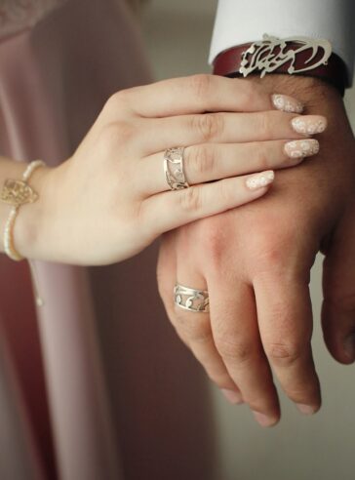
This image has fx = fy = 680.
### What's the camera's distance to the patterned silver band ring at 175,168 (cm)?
31.7

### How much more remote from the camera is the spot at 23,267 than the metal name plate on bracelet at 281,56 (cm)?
10.8

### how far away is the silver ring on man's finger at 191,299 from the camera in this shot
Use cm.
33.8

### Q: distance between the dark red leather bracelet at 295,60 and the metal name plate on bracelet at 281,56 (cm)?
0.7

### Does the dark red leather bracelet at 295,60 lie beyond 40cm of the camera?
no

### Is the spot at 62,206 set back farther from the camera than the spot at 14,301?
no

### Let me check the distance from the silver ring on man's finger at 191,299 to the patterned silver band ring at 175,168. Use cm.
6.7

